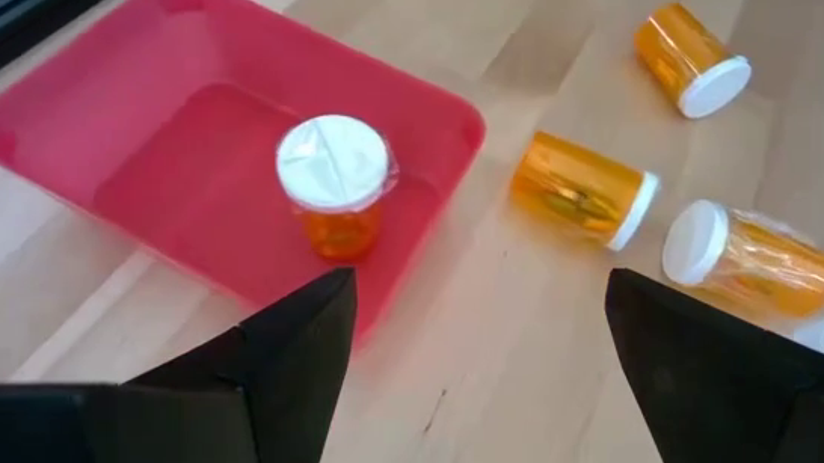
Operator: If the orange bottle at (701,73) were packed so it is in the same image column as the white cap at (332,150), would that mean pushing it left?
Robot: Yes.
Operator: If a vertical line is drawn on the image halfway between the orange bottle at (701,73) and the white cap at (332,150), is the white cap at (332,150) to its left or right?
Robot: Left.
Operator: If the photo were read like a map with north at the top, which of the orange bottle at (701,73) or the white cap at (332,150) would be further north?
Robot: The orange bottle.
Operator: Scanning the photo bottom row first and moving up, which gets encountered earlier, the orange bottle at (701,73) or the white cap at (332,150)?
Robot: The white cap.
